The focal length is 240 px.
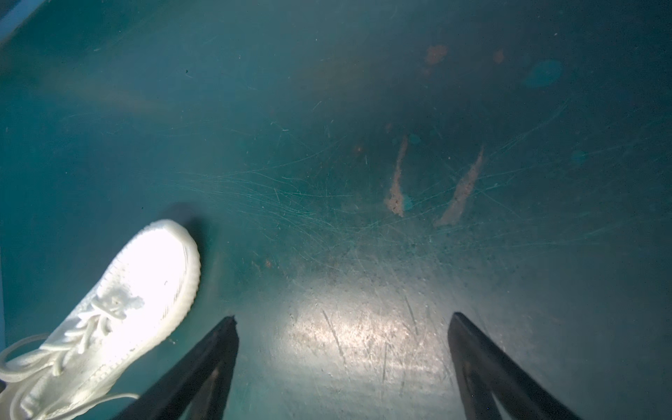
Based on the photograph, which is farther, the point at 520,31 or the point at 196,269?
the point at 196,269

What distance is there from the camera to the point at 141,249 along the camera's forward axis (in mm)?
240

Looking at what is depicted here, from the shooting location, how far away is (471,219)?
165mm

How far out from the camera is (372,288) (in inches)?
7.52

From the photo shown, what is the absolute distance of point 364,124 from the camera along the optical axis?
0.193 metres

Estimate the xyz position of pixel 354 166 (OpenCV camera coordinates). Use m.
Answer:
(0.013, -0.021, 0.197)

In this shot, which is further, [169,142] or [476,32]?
[169,142]

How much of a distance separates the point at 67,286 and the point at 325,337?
17.59 inches

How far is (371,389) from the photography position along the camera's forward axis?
0.192 meters

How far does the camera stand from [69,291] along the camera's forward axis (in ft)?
1.208

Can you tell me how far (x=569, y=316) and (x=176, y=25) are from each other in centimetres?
44.0

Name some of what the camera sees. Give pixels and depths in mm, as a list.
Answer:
- shoe (127, 291): 234 mm

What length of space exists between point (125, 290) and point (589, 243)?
0.381 m

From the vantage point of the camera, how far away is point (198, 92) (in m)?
0.262

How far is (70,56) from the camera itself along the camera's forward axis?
14.43 inches

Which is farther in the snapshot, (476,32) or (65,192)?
(65,192)

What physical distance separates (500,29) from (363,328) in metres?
0.229

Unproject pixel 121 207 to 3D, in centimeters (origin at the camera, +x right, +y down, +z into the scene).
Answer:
(-29.1, 1.8, 31.5)
